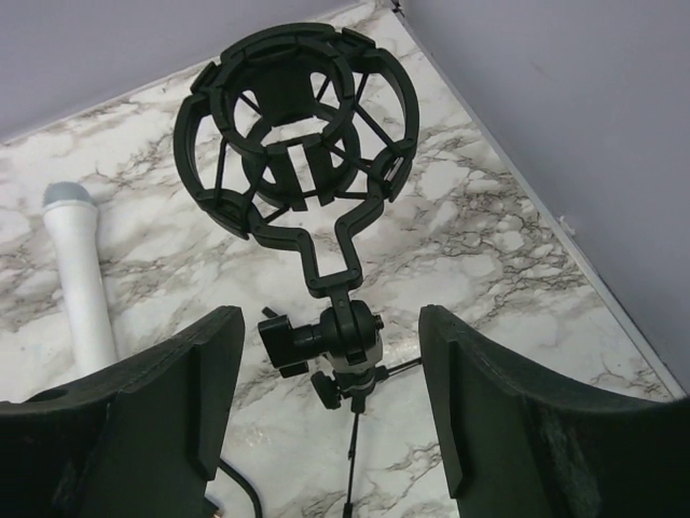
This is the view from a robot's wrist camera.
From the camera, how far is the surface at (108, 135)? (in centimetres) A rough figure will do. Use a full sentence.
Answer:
The distance from the camera to the surface at (108, 135) is 49 centimetres.
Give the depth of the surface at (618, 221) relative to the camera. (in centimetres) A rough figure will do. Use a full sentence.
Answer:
The surface at (618, 221) is at a depth of 40 centimetres.
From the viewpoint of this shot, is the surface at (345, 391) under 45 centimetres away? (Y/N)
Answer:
Y
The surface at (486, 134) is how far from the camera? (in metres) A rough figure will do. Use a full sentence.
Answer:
Relative to the camera, the surface at (486, 134) sits at a depth of 0.47 metres.
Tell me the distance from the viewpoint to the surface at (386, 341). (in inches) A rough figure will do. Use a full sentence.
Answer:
The depth of the surface at (386, 341) is 16 inches.
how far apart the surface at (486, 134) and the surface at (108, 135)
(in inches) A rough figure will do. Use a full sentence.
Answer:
A string stretched from the surface at (486, 134) to the surface at (108, 135) would measure 17 inches.
